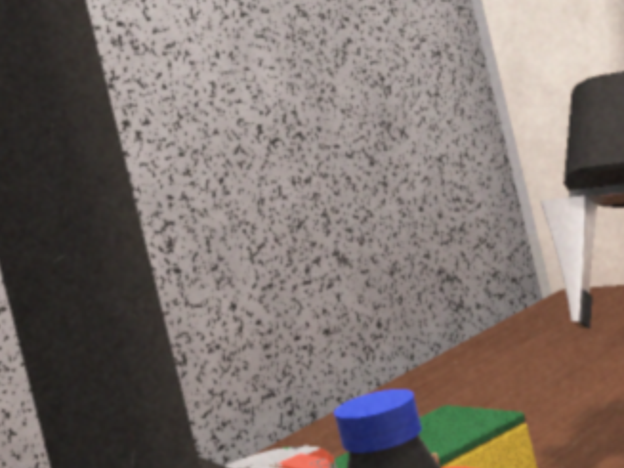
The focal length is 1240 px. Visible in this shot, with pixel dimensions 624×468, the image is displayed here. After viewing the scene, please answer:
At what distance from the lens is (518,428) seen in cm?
72.8

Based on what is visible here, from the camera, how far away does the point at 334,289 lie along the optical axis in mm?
1066

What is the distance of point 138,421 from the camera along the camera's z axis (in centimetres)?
32.8

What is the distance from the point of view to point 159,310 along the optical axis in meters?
0.339

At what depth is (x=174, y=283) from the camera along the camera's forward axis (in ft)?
3.097

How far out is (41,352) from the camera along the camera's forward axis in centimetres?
32.7
